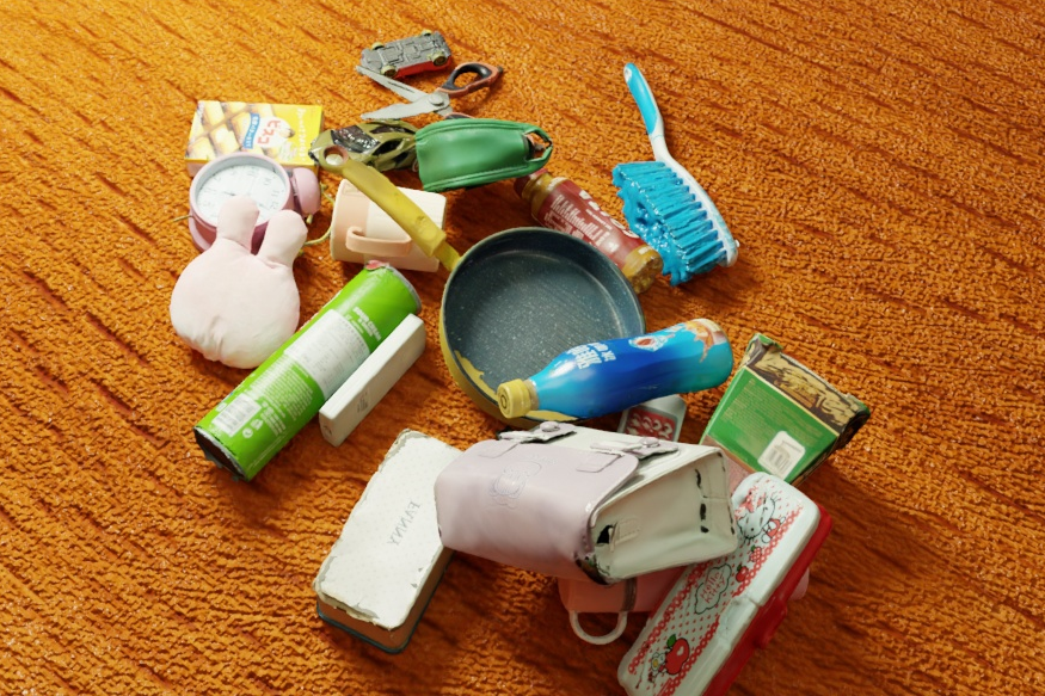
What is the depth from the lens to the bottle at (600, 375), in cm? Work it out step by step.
Edges: (496, 403), (730, 345)
Physical size across the view ≈ 21.1 cm
Size in the image = √((730 - 496)² + (403 - 345)²) = 241 px
Focal length ≈ 1100 px
Depth = focal length × physical size / size in the image = 1100 × 21.1 / 241 = 96.3 cm
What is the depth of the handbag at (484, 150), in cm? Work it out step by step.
Edges: (416, 160), (551, 138)
Physical size across the view ≈ 13.8 cm
Size in the image = √((551 - 416)² + (160 - 138)²) = 137 px
Depth = focal length × physical size / size in the image = 1100 × 13.8 / 137 = 110.8 cm
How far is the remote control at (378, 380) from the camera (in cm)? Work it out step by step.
Edges: (423, 324), (322, 435)
Physical size across the view ≈ 13.8 cm
Size in the image = √((423 - 322)² + (435 - 324)²) = 150 px
Depth = focal length × physical size / size in the image = 1100 × 13.8 / 150 = 101.2 cm
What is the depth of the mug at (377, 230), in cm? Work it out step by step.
Edges: (332, 212), (442, 226)
Physical size across the view ≈ 11.0 cm
Size in the image = √((442 - 332)² + (226 - 212)²) = 111 px
Depth = focal length × physical size / size in the image = 1100 × 11.0 / 111 = 109.0 cm
